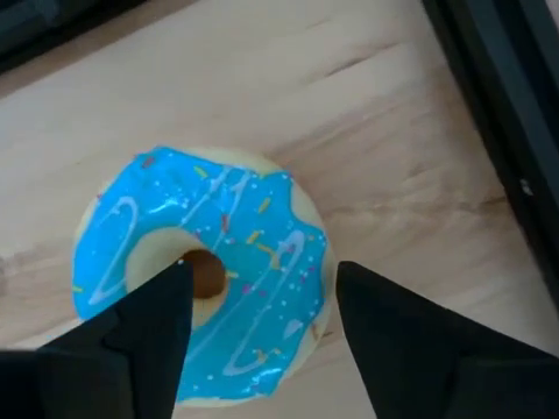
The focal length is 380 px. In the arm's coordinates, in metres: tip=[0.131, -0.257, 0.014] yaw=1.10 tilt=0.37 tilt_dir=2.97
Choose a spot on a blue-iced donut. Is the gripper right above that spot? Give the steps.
Blue-iced donut: at (202, 268)
Spot straight below the gripper: (269, 275)
Offset right in the picture: about -0.021 m
Offset up in the picture: about 0.001 m
Picture right, in the arm's axes = (cos(yaw), sin(yaw)) = (cos(1.10), sin(1.10)) = (0.454, 0.891)
Picture up, in the arm's axes = (-sin(yaw), cos(yaw)) = (-0.891, 0.454)
Move = offset right * picture right + offset up * picture up = -0.021 * (0.454, 0.891) + 0.001 * (-0.891, 0.454) = (-0.010, -0.018) m
New position = tip + move = (0.131, -0.257) + (-0.010, -0.018) = (0.121, -0.275) m
Length of the move = sqrt((-0.010)^2 + (-0.018)^2) = 0.021 m
Lined up (within 0.02 m)? 0.021 >= 0.02, so no
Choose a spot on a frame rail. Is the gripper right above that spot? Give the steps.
Frame rail: at (510, 128)
Spot straight below the gripper: (269, 275)
Offset right in the picture: about 0.075 m
Offset up in the picture: about 0.045 m
Picture right, in the arm's axes = (cos(yaw), sin(yaw)) = (cos(1.10), sin(1.10)) = (0.454, 0.891)
Picture up, in the arm's axes = (-sin(yaw), cos(yaw)) = (-0.891, 0.454)
Move = offset right * picture right + offset up * picture up = 0.075 * (0.454, 0.891) + 0.045 * (-0.891, 0.454) = (-0.006, 0.087) m
New position = tip + move = (0.131, -0.257) + (-0.006, 0.087) = (0.125, -0.170) m
Length of the move = sqrt((-0.006)^2 + 0.087^2) = 0.087 m
Lined up (within 0.02 m)? 0.087 >= 0.02, so no
